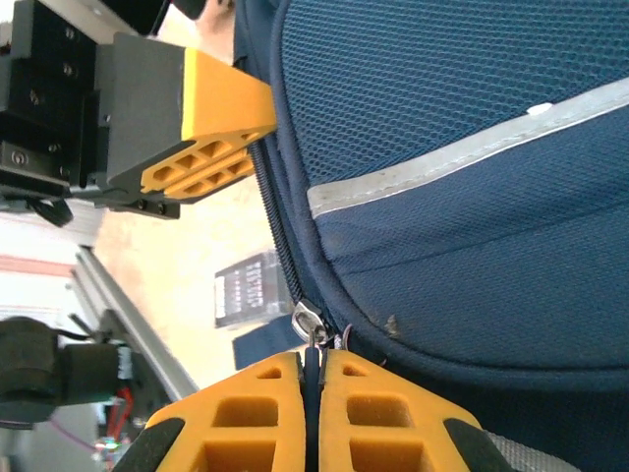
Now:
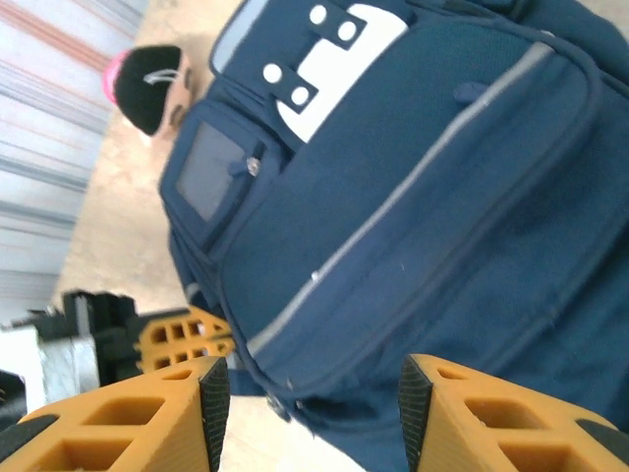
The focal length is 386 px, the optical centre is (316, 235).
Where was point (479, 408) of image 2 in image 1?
on the gripper
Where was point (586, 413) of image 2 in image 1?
on the gripper
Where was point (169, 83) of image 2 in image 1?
out of view
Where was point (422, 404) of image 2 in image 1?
on the gripper
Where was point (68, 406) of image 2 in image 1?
on the gripper
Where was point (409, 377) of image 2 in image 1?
on the gripper
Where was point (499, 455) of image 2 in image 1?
on the gripper
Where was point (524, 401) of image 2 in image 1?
on the gripper
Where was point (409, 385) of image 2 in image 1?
on the gripper
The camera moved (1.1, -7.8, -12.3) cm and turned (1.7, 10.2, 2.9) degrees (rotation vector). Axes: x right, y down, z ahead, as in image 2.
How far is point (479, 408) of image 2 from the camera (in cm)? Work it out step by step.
Match in image 1: it moves with the camera, so can't triangulate
Depth ≈ 7.2 cm
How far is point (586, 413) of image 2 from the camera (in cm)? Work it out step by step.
Match in image 1: it moves with the camera, so can't triangulate
Depth ≈ 6.5 cm
